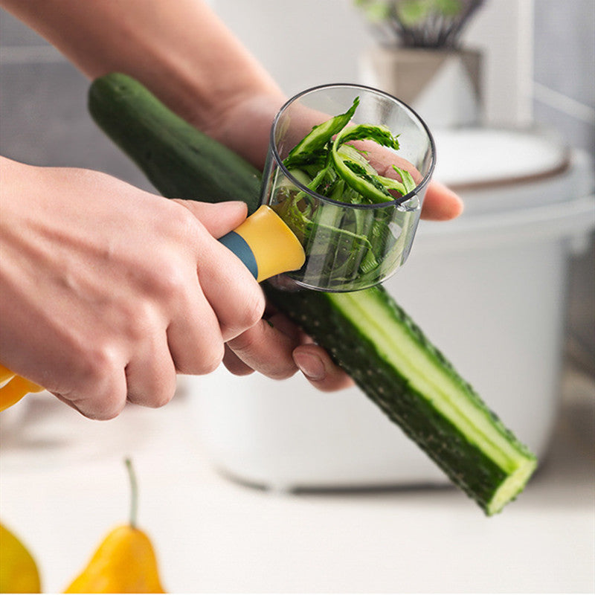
How broad is the transparent plastic container seen at x=346, y=224 (millimetres)? Answer in a sentence.
The span of the transparent plastic container seen at x=346, y=224 from edge to edge is 76 millimetres.
How much does the cucumber seen at x=334, y=315 measure along its longest side (millimetres)? Answer in a sentence.
The estimated length of the cucumber seen at x=334, y=315 is 263 millimetres.
What distance is the cucumber seen at x=334, y=315 from the camera at (millimetres)? Answer in a sentence.
From where the picture was taken, the cucumber seen at x=334, y=315 is about 480 millimetres away.
